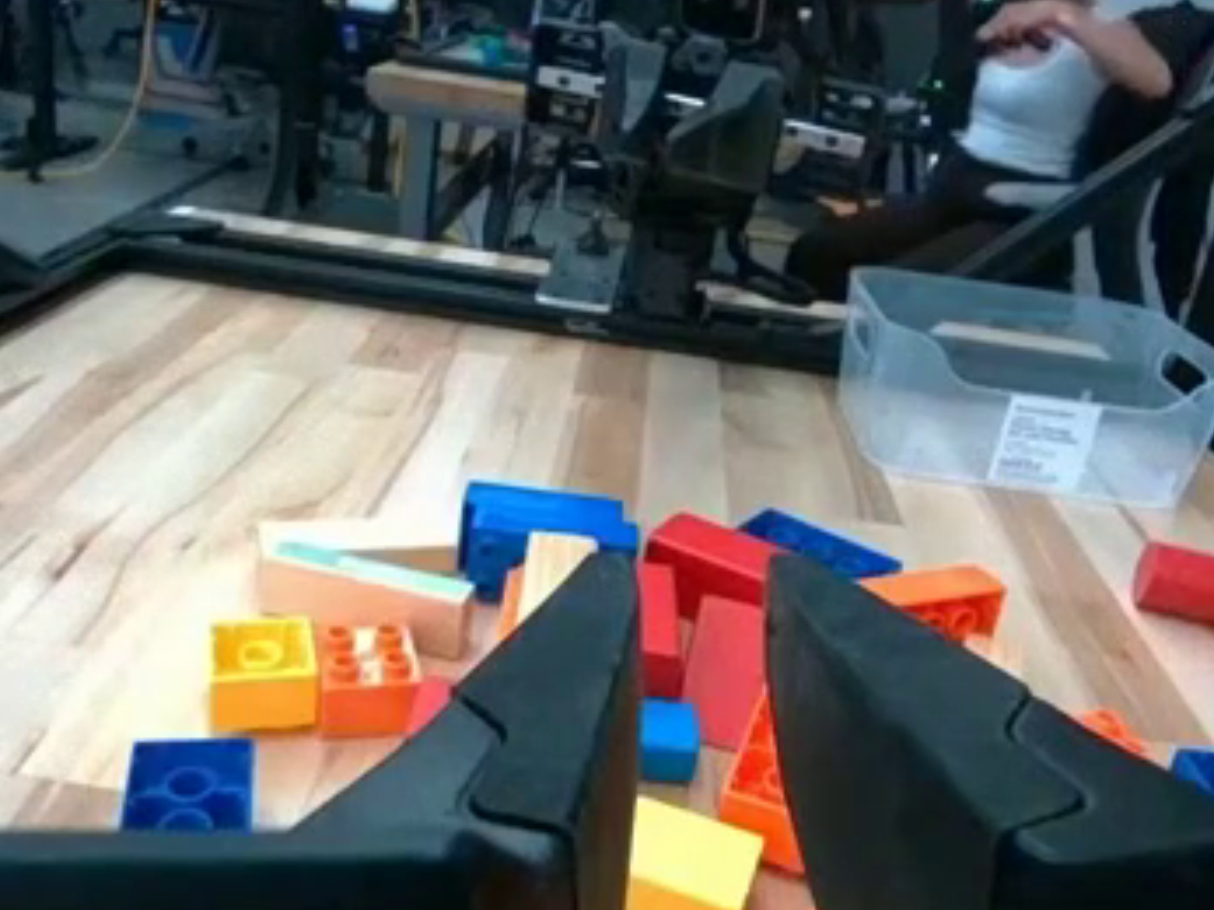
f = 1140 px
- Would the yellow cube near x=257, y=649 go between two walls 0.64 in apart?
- no
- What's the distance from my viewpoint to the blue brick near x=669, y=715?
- I'd say 31.6 cm.
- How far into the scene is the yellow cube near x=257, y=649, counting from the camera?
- It's roughly 31.9 cm from the lens.
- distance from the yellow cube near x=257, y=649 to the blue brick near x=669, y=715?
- approx 11.8 cm
